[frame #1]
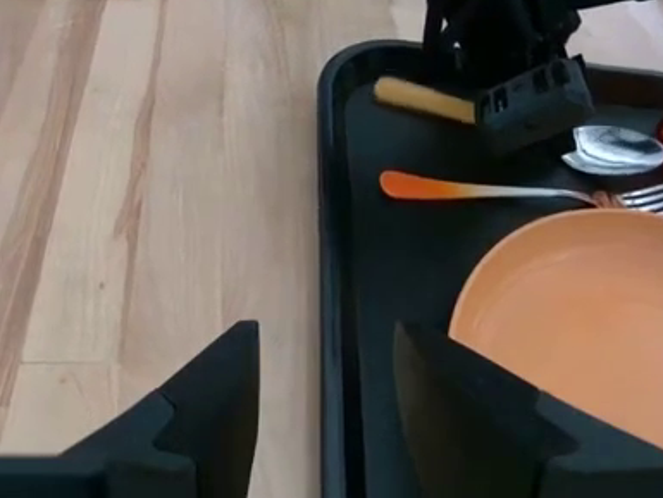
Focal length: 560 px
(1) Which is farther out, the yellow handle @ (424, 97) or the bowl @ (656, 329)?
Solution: Looking at the yellow handle @ (424, 97) and the bowl @ (656, 329), the one further back is the yellow handle.
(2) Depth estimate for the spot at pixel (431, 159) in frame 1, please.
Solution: Seen from the camera, the spot at pixel (431, 159) in frame 1 lies at a depth of 0.369 metres.
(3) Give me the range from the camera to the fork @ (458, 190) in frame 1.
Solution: The depth of the fork @ (458, 190) in frame 1 is 0.354 metres.
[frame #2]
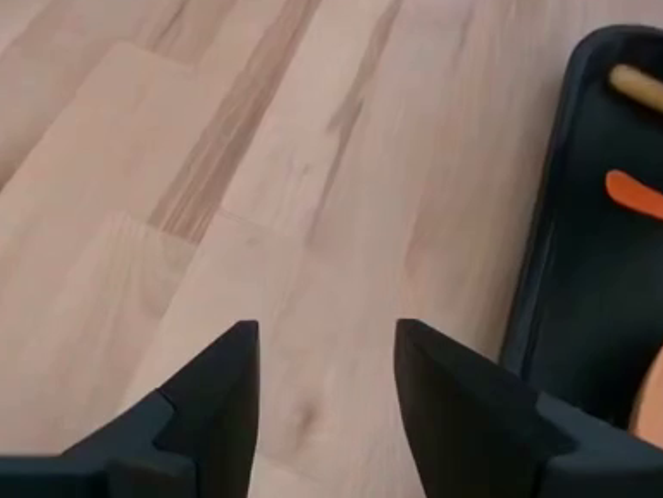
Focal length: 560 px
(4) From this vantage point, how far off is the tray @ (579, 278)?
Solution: Along the camera's viewing axis, the tray @ (579, 278) is 0.293 metres out.
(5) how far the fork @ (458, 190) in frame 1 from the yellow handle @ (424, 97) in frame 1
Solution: The fork @ (458, 190) in frame 1 and the yellow handle @ (424, 97) in frame 1 are 0.077 metres apart.
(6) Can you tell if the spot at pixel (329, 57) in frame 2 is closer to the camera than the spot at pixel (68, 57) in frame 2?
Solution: no
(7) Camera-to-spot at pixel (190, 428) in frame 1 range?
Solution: The spot at pixel (190, 428) in frame 1 has a depth from the camera of 0.063 metres.
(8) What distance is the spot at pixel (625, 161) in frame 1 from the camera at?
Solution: From the lens, the spot at pixel (625, 161) in frame 1 is about 0.388 metres away.
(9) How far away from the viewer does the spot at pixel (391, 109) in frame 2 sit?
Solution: The spot at pixel (391, 109) in frame 2 lies at roughly 0.318 metres from the camera.
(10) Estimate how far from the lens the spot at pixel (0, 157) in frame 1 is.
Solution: The spot at pixel (0, 157) in frame 1 appears at a camera distance of 0.308 metres.
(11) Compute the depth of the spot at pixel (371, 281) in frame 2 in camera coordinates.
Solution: Along the camera's viewing axis, the spot at pixel (371, 281) in frame 2 is 0.263 metres out.
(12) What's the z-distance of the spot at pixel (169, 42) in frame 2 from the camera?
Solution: From where the picture was taken, the spot at pixel (169, 42) in frame 2 is about 0.304 metres away.
